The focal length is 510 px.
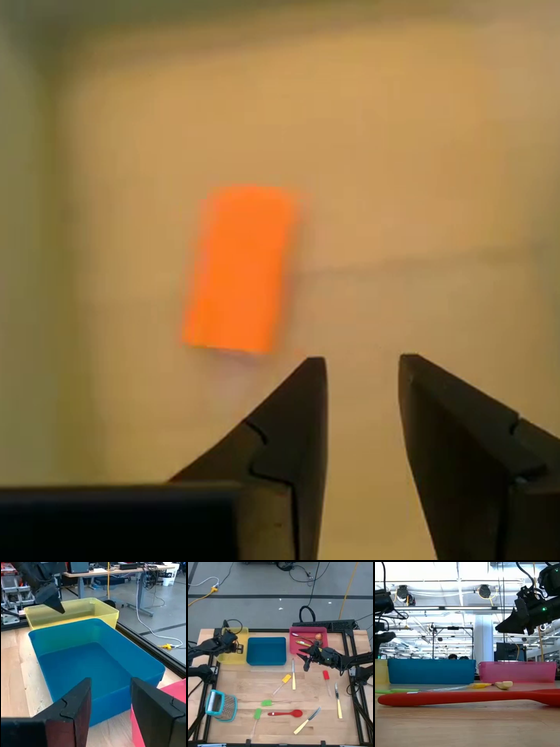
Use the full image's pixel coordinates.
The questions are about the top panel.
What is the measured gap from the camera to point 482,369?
16.9cm

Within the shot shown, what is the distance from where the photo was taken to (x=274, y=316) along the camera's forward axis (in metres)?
0.176

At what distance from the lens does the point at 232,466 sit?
62 millimetres

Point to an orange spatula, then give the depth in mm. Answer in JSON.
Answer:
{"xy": [239, 268], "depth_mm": 175}

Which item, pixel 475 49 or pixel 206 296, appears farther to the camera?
pixel 475 49

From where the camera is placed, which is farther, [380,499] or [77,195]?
[77,195]

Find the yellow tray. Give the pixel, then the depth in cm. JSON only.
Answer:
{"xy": [463, 187], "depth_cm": 18.3}

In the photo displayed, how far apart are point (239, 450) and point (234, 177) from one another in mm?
140

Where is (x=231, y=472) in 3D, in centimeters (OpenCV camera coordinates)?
(-0.6, 2.3, 6.0)

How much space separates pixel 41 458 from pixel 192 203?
99 mm

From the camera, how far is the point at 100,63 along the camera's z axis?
0.205 meters

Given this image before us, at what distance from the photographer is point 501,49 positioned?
19.5 centimetres

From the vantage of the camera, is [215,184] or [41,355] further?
[215,184]

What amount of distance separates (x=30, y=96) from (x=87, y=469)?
0.429 ft

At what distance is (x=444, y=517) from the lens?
78mm

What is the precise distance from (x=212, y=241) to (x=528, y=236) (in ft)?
0.372

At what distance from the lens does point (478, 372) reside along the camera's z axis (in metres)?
0.169

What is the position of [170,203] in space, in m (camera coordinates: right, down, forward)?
(-0.041, -0.029, 0.191)

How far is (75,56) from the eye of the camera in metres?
0.201
